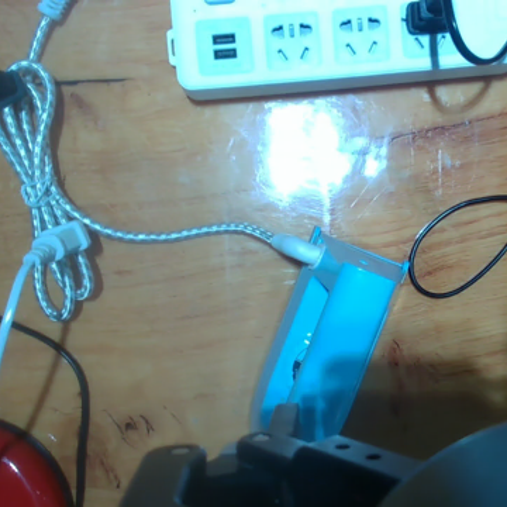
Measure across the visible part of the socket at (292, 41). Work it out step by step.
True size ≈ 3.4 cm
Endpoints: (265, 43), (320, 40)
Size in pixels = √((320 - 265)² + (43 - 40)²) = 55 px
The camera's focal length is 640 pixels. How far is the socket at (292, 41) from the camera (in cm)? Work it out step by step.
Distance from the camera = focal length · true size / size in pixels = 640 · 3.4 / 55 = 39.6 cm
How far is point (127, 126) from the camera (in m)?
0.425
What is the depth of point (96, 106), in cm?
42.5
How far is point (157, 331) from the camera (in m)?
0.429
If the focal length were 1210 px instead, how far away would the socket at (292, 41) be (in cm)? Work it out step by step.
Distance from the camera = focal length · true size / size in pixels = 1210 · 3.4 / 55 = 74.8 cm
